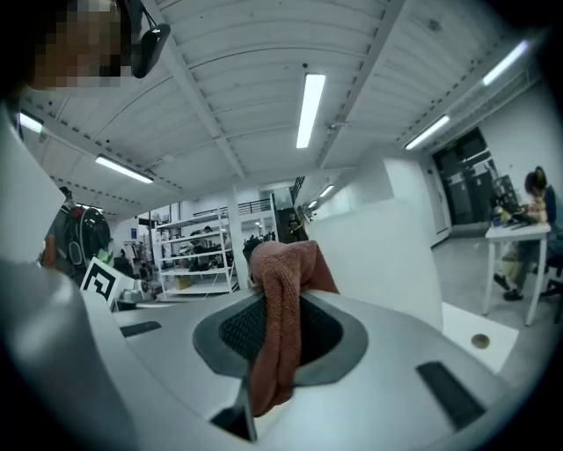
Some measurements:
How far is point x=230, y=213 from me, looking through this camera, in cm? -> Roughly 321.1 cm from the viewpoint.
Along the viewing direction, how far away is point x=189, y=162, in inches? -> Its depth is about 91.6 in.
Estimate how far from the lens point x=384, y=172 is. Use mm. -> Approximately 2483 mm.
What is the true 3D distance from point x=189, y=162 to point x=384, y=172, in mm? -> They're about 4279 mm apart.
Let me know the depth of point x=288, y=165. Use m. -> 3.335 m.
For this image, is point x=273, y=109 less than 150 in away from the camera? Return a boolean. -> True
